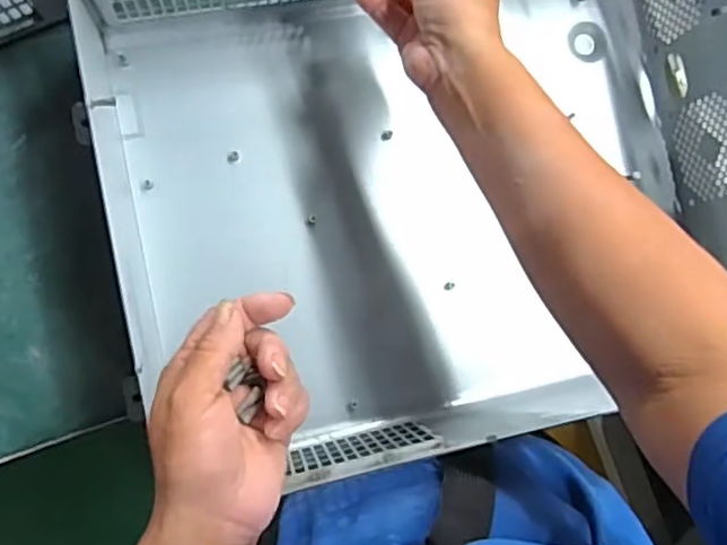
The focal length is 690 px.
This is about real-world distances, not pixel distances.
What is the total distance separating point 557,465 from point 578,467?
22 millimetres

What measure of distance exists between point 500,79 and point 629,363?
15.5 cm

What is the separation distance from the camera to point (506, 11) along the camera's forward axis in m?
0.547

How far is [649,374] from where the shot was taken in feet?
1.019

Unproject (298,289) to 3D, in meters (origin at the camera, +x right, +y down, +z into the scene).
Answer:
(-0.048, 0.012, 0.507)

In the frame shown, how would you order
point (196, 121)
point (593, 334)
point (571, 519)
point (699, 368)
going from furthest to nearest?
point (196, 121), point (571, 519), point (593, 334), point (699, 368)

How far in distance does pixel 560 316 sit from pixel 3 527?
44.93 inches

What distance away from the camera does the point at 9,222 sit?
0.485 metres

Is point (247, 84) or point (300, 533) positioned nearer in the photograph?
point (300, 533)

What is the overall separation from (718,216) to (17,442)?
1.724ft

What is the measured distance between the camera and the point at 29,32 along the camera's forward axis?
19.19 inches

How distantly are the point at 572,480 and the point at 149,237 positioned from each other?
0.332m

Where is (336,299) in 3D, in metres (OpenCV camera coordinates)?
(-0.020, 0.019, 0.507)

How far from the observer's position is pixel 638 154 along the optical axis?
55.2cm

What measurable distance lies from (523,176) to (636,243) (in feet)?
0.206

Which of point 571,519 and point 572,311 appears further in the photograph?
point 571,519

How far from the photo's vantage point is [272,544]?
41.6 centimetres

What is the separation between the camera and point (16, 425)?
1.557ft

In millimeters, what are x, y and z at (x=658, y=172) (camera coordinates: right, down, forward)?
(237, -81, 554)

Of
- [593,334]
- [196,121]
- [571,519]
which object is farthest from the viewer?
[196,121]

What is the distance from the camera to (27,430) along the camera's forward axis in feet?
1.560

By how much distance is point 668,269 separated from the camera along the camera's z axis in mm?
309
